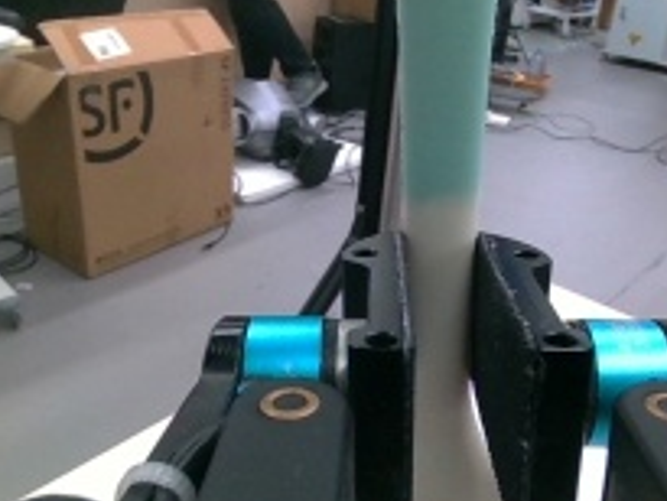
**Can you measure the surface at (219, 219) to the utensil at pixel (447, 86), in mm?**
About 2108 mm apart.

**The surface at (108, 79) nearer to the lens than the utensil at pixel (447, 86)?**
No

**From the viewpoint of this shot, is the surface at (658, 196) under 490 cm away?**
Yes

